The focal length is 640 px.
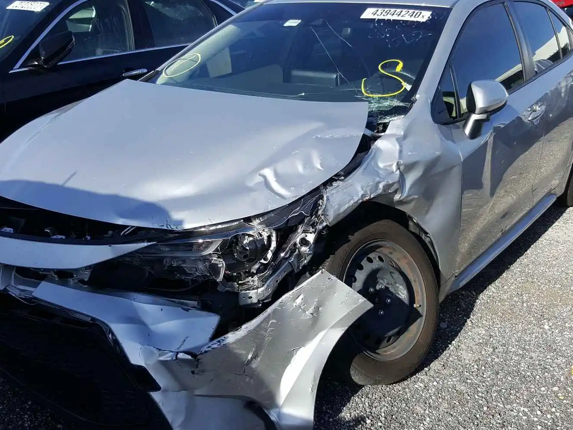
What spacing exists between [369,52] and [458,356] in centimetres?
167

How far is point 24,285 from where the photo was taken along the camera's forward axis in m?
2.31

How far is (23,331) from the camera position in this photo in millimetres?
2327

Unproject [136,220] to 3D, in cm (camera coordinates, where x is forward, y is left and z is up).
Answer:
(231, 54, -2)

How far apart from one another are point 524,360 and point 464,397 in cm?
51

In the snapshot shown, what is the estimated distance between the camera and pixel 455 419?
9.37 ft

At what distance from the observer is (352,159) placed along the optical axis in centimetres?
269

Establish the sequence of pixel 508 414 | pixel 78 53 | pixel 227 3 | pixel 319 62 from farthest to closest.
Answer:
pixel 227 3 > pixel 78 53 > pixel 319 62 > pixel 508 414

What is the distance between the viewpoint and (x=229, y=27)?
4169 mm

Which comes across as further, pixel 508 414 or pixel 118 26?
pixel 118 26

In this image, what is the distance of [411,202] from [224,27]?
2.04 meters

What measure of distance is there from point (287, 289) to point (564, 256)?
2.92 m

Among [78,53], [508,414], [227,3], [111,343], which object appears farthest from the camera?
[227,3]

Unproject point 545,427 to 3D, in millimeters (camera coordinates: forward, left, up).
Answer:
(2812, -1142, -936)

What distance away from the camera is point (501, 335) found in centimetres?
355

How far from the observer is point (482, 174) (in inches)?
131

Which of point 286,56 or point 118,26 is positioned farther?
point 118,26

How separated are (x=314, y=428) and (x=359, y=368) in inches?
13.1

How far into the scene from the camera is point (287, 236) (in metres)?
2.44

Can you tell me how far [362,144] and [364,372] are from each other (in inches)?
40.5

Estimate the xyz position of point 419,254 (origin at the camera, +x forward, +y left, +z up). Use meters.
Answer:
(2.96, -0.61, -0.18)

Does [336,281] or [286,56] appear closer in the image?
[336,281]

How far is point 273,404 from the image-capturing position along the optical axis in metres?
2.37
